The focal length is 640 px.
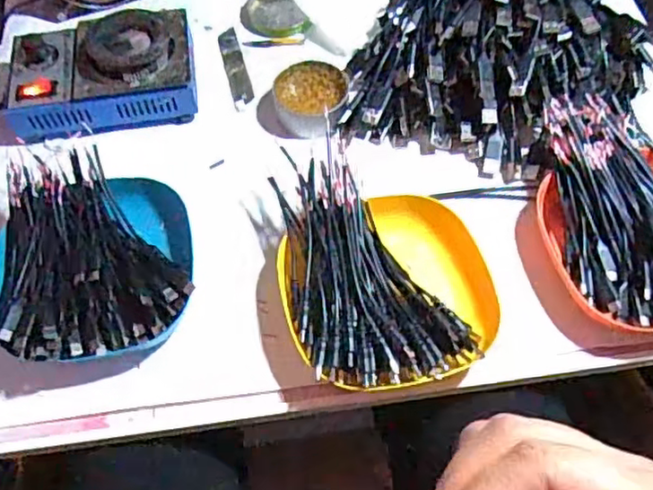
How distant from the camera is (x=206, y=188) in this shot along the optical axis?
506 millimetres

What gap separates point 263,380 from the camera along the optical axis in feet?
1.40

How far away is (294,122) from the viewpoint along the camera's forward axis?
53.0cm

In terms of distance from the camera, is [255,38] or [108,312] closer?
[108,312]

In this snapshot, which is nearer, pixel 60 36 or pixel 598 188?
pixel 598 188

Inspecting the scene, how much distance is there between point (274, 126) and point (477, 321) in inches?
9.43

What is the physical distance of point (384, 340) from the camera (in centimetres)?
39.6

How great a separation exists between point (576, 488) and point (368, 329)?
8.89 inches

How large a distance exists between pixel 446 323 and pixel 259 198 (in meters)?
0.18

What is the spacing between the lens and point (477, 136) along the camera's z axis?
507 millimetres

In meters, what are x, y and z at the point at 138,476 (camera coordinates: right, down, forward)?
(-0.207, 0.255, 0.703)

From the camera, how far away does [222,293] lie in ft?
1.51

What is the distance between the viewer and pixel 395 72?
20.69 inches

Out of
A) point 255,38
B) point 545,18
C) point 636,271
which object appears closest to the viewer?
point 636,271

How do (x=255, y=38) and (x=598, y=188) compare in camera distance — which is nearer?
(x=598, y=188)

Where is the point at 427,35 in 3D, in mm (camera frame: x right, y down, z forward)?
(81, -168, 511)

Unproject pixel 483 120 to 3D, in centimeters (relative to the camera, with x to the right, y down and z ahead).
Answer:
(12.2, -9.7, 49.7)

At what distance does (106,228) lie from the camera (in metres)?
0.46

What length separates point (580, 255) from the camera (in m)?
0.43

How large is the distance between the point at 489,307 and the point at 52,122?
36.4cm

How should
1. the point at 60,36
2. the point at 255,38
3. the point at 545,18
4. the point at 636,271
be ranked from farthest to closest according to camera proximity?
1. the point at 255,38
2. the point at 60,36
3. the point at 545,18
4. the point at 636,271

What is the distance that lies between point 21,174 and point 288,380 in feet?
0.81

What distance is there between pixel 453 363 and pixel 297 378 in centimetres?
10.3
